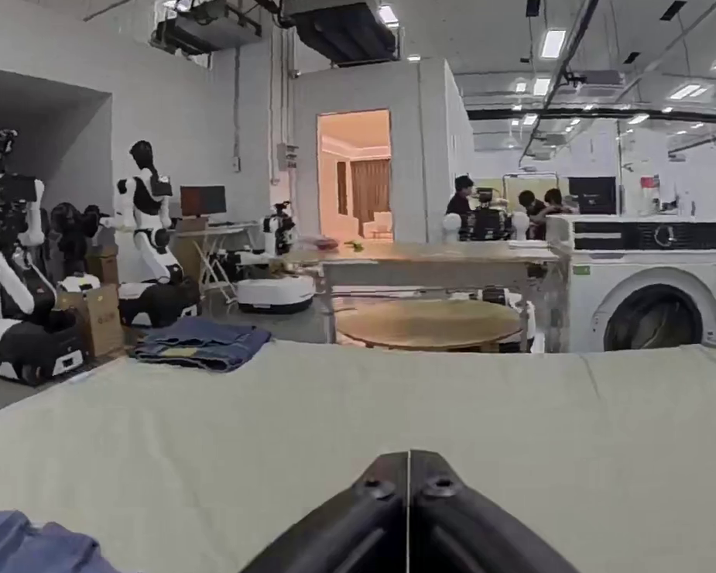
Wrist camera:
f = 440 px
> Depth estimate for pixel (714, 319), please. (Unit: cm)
108.8 cm.
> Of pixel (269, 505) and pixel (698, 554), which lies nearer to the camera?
Pixel (698, 554).
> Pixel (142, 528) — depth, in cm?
38.2 cm.
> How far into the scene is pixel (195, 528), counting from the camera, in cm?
39.2 cm.
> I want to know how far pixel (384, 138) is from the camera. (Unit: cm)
663.6 cm.
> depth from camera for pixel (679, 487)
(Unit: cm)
37.2 cm.
